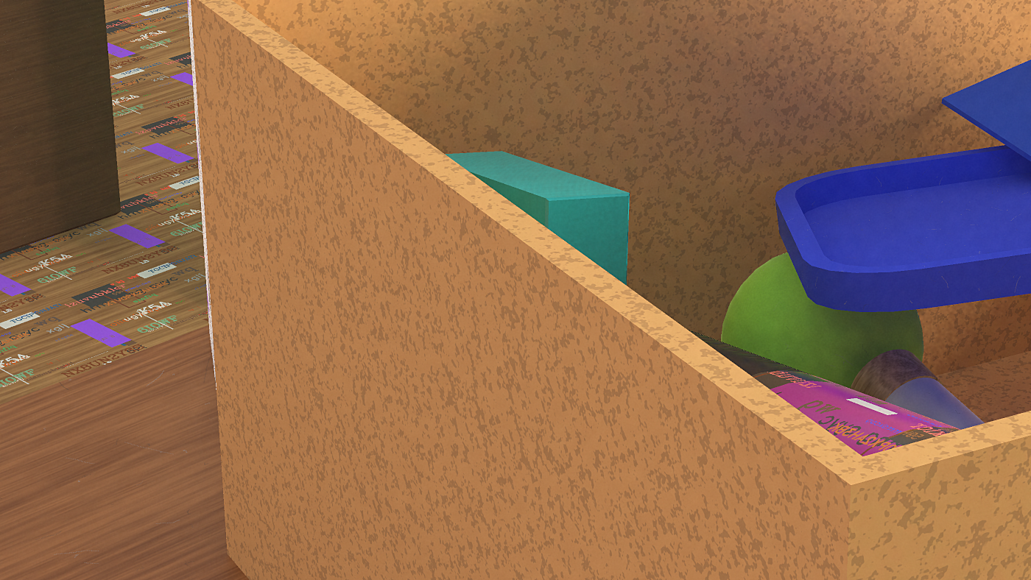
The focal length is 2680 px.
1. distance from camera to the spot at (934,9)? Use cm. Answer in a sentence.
The spot at (934,9) has a depth from the camera of 105.6 centimetres.
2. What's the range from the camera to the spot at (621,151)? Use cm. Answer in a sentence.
The z-distance from the camera to the spot at (621,151) is 101.0 centimetres.
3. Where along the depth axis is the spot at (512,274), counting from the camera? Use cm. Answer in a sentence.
The spot at (512,274) lies at roughly 72.7 centimetres from the camera.
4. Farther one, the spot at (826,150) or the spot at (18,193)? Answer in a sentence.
For the spot at (826,150) versus the spot at (18,193), the deeper object is the spot at (18,193).
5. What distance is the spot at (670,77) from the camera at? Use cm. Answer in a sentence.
The spot at (670,77) has a depth from the camera of 100.8 centimetres.
